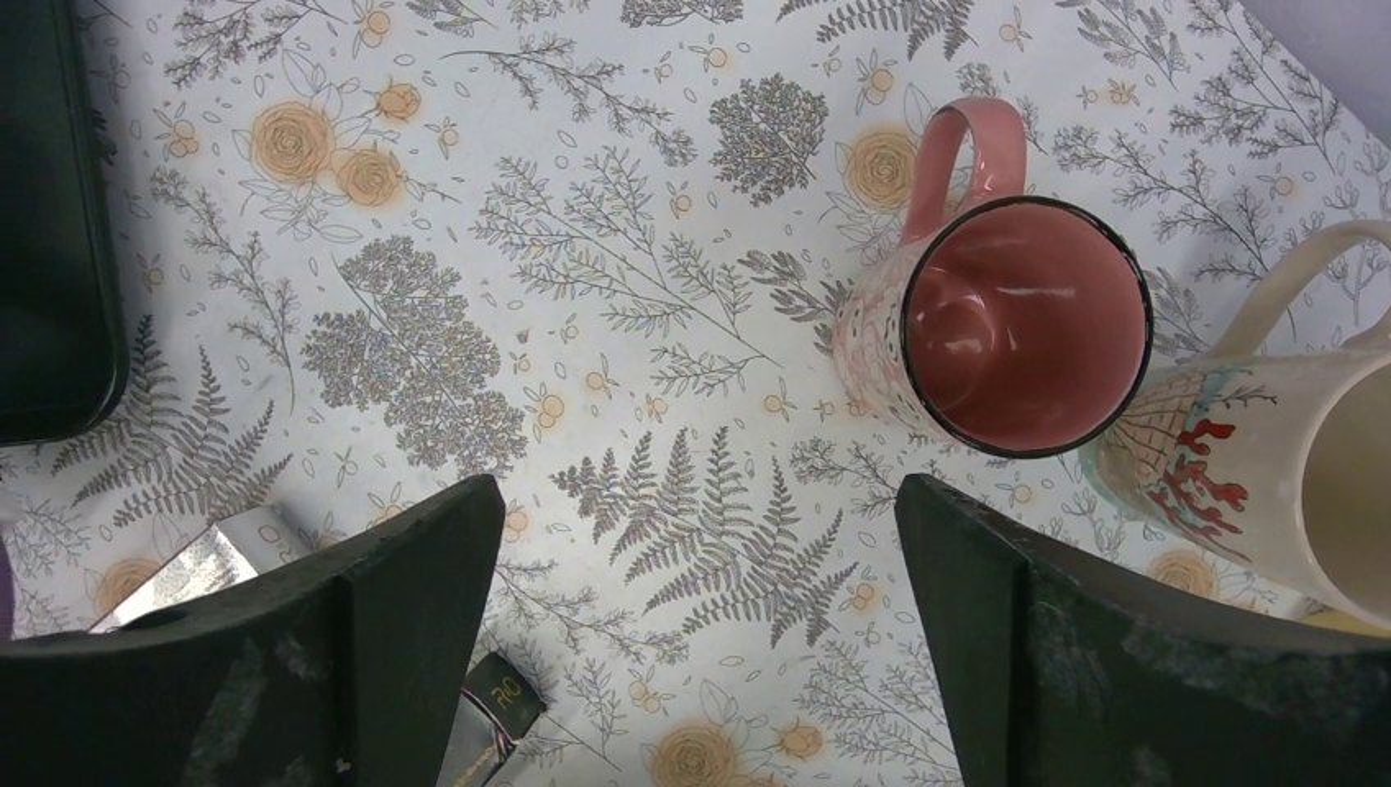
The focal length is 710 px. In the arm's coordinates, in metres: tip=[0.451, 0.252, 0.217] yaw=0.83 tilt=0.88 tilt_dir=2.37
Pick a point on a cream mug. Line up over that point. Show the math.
Cream mug: pixel (1280, 459)
Where the gripper would land: (690, 440)
Error right in the picture ≈ 0.189 m
Error up in the picture ≈ -0.001 m
Picture right, in the arm's axes = (cos(yaw), sin(yaw)) = (cos(0.83), sin(0.83)) = (0.675, 0.738)
Picture up, in the arm's axes = (-sin(yaw), cos(yaw)) = (-0.738, 0.675)
Move = error right * picture right + error up * picture up = 0.189 * (0.675, 0.738) + (-0.001) * (-0.738, 0.675) = (0.128, 0.139) m
New position = tip + move = (0.451, 0.252) + (0.128, 0.139) = (0.579, 0.391) m
Length of the move = sqrt(0.128^2 + 0.139^2) = 0.189 m
Lined up before the move (within 0.02 m)? 0.189 >= 0.02, so no
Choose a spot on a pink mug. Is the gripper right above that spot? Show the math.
Pink mug: pixel (1026, 320)
Where the gripper would land: (690, 440)
Error right in the picture ≈ 0.150 m
Error up in the picture ≈ 0.054 m
Picture right, in the arm's axes = (cos(yaw), sin(yaw)) = (cos(0.83), sin(0.83)) = (0.675, 0.738)
Picture up, in the arm's axes = (-sin(yaw), cos(yaw)) = (-0.738, 0.675)
Move = error right * picture right + error up * picture up = 0.150 * (0.675, 0.738) + 0.054 * (-0.738, 0.675) = (0.061, 0.147) m
New position = tip + move = (0.451, 0.252) + (0.061, 0.147) = (0.512, 0.399) m
Length of the move = sqrt(0.061^2 + 0.147^2) = 0.159 m
Lined up (within 0.02 m)? 0.159 >= 0.02, so no
